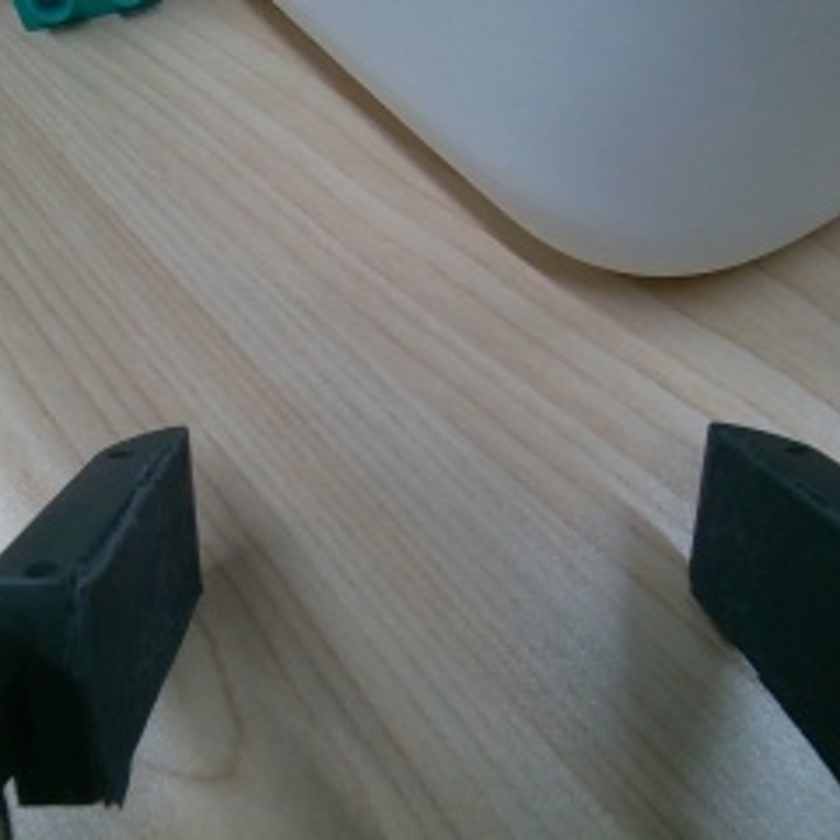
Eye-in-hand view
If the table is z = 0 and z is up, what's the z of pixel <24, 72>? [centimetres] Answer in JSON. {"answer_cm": 0.0}
